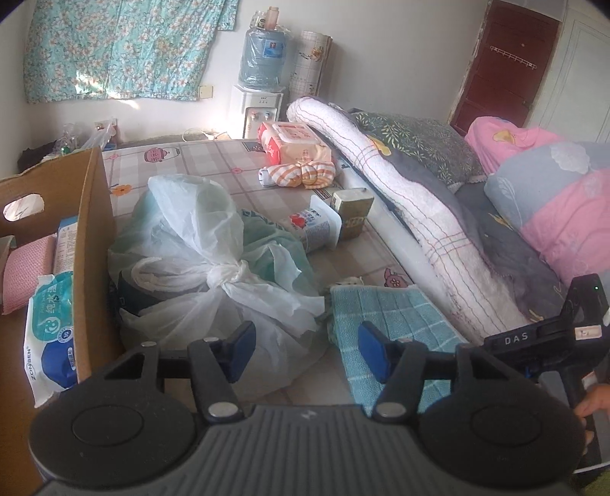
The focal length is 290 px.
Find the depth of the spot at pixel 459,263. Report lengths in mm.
343 mm.
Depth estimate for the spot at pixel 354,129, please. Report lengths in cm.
50.9 cm.
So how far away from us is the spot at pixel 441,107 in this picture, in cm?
227.0 cm.
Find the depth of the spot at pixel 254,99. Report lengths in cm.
145.7 cm.
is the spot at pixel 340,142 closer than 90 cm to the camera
Yes.
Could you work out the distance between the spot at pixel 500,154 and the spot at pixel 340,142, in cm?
43.6 cm.
